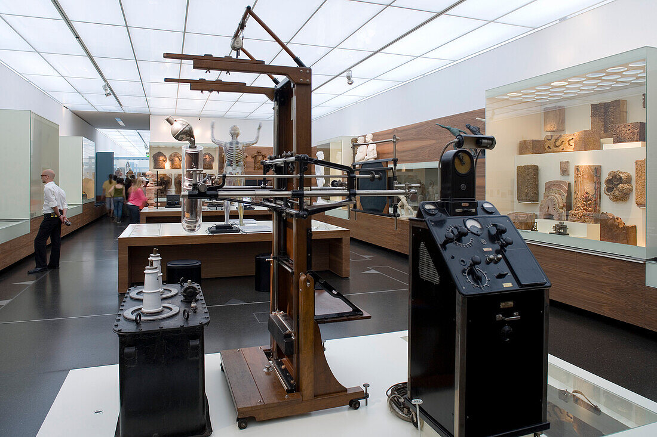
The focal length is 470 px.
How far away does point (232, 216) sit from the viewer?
10.0 meters

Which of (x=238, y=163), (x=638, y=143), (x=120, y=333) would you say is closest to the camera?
(x=120, y=333)

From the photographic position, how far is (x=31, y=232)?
291 inches

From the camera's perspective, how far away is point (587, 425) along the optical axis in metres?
2.05

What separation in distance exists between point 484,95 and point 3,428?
6.47 meters

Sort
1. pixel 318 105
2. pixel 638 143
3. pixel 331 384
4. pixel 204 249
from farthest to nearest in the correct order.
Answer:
pixel 318 105, pixel 204 249, pixel 638 143, pixel 331 384

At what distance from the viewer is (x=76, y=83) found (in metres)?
9.68

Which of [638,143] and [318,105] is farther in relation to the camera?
[318,105]

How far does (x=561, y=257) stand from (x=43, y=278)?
6.19m

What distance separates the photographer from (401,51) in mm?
6867

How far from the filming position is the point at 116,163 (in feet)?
77.2

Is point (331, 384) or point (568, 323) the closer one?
point (331, 384)

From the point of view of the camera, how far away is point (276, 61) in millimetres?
7750

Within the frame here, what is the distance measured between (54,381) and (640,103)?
4964 mm

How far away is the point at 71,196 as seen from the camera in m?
12.3

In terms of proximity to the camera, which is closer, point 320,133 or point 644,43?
point 644,43

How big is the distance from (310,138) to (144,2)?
13.4ft

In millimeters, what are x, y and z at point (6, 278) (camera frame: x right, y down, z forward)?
(-4131, 773, 5980)

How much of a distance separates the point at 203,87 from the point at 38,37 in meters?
5.69

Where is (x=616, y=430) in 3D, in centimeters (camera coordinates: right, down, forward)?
(125, 92, 202)

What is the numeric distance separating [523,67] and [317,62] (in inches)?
127

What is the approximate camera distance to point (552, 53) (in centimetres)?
558

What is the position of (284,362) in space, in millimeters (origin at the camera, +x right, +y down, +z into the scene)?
(-238, 781, 2531)
